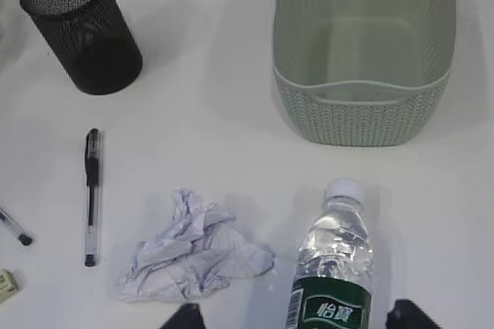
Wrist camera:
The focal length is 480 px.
Q: fingertip offset to the basket near (364, 65) in gripper frame?
The fingertips need to go 83 mm to the right, 8 mm up and 421 mm forward.

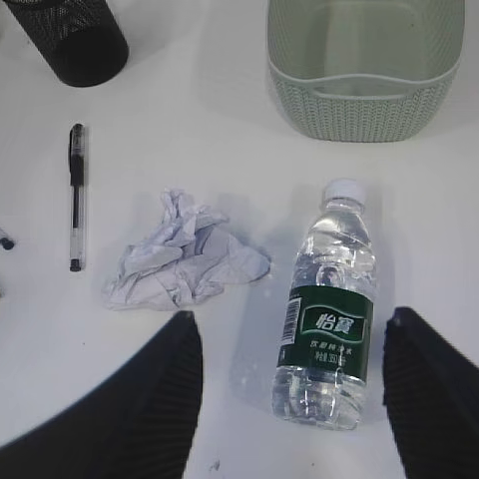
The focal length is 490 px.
Q: fingertip offset to the basket near (370, 59) in gripper frame?
The fingertips need to go 87 mm to the right, 18 mm up and 400 mm forward.

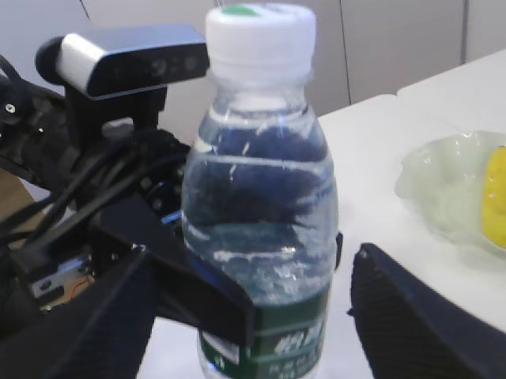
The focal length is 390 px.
Q: fingertip offset to the bottle near (261, 197) in gripper frame?
The fingertips need to go 4 mm to the right, 13 mm up and 14 mm forward.

